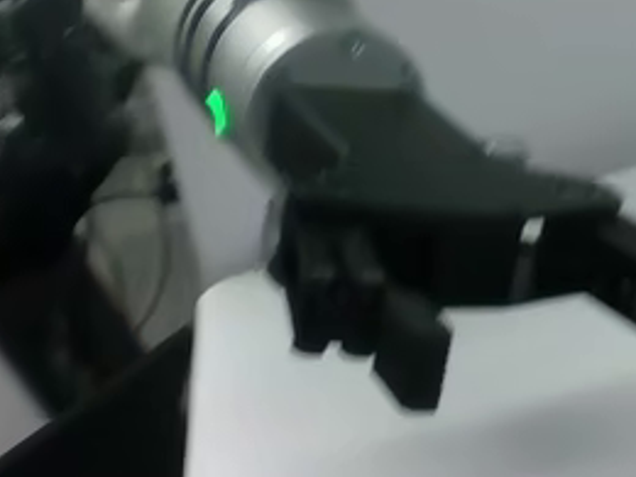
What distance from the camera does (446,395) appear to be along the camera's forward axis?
0.623m

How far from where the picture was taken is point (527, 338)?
656 millimetres

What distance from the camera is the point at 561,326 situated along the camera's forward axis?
66.1 cm

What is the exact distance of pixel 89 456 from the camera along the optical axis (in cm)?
76.1

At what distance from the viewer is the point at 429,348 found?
368 millimetres

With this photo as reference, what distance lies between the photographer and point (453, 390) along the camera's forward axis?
624 millimetres

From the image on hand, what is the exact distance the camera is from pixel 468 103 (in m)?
0.906

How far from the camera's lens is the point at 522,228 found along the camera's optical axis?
1.317ft

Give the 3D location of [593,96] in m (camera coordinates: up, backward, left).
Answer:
(0.088, -0.907, -0.170)

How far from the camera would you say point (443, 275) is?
403 mm

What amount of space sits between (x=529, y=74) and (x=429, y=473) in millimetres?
402

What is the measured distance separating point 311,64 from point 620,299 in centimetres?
12.5

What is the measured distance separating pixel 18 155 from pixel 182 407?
2.229ft

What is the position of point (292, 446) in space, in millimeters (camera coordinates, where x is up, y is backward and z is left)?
(-84, -615, 10)

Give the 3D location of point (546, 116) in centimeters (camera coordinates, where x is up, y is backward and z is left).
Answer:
(7.5, -91.0, -14.2)
